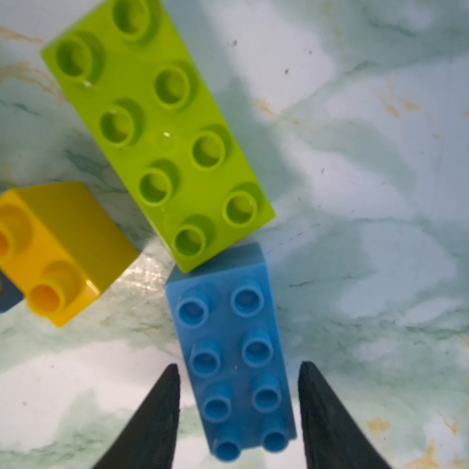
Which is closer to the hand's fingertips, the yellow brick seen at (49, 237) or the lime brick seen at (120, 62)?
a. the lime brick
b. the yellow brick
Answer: b
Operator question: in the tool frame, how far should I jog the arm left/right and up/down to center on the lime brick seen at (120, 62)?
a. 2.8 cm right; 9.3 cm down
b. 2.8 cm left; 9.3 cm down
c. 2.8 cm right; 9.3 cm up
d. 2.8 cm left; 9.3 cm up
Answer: d
